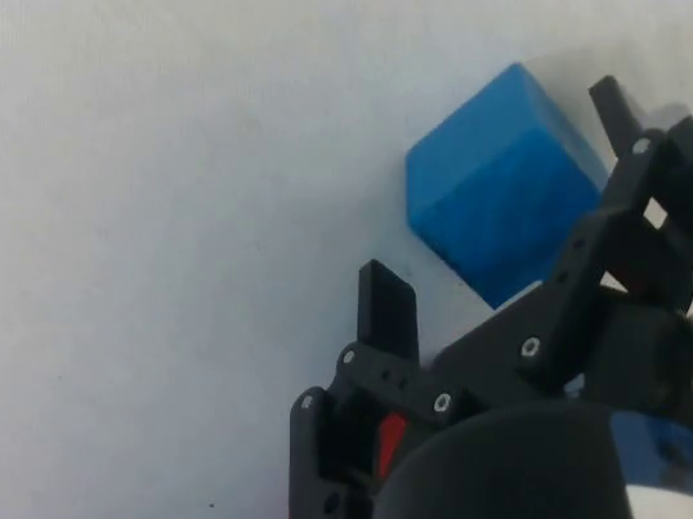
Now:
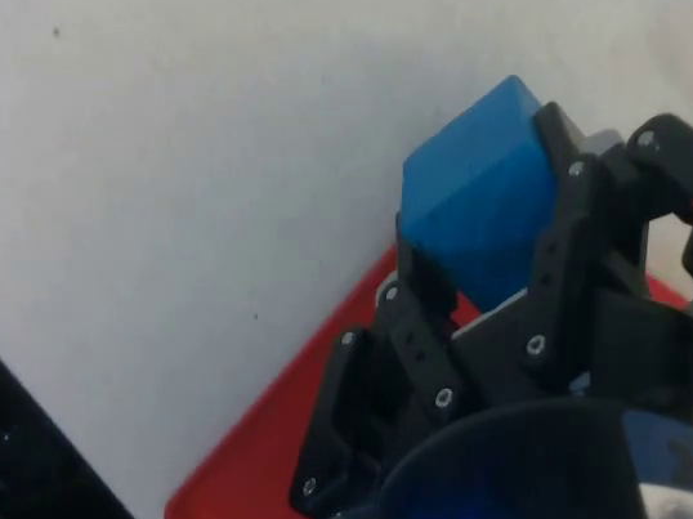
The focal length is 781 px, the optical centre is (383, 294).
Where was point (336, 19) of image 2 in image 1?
[266, 183]
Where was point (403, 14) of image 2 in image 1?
[351, 171]
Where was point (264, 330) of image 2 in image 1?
[224, 518]
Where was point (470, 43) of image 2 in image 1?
hidden
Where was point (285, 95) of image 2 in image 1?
[212, 272]
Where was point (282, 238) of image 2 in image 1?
[232, 423]
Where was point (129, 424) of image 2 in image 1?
out of view
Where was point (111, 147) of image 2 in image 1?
[2, 345]
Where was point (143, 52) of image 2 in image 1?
[23, 238]
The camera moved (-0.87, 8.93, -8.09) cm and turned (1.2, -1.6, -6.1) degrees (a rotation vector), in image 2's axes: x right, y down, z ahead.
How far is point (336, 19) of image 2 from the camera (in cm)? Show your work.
Match in image 1: (266, 183)
Lens distortion: small
Corrected for the turn = (266, 183) rotated by (-1.2, 1.6, 6.1) degrees = (300, 189)
Disparity in y = 189 - 19 = 170 px
Pixels from centre = 189 - 294 = -105 px
Depth = (focal length * move down - pixels from centre * move ahead) / disparity = (781 * 8.93 - (-105) * (-8.09)) / 170 = (6974.33 - 849.45) / 170 = 6124.88 / 170 = 36.0 cm
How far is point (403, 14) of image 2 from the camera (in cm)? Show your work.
Match in image 1: (351, 171)
Lens distortion: small
Corrected for the turn = (351, 171) rotated by (-1.2, 1.6, 6.1) degrees = (385, 186)
Disparity in y = 186 - 14 = 172 px
Pixels from centre = 186 - 294 = -108 px
Depth = (focal length * move down - pixels from centre * move ahead) / disparity = (781 * 8.93 - (-108) * (-8.09)) / 172 = (6974.33 - 873.72) / 172 = 6100.61 / 172 = 35.5 cm
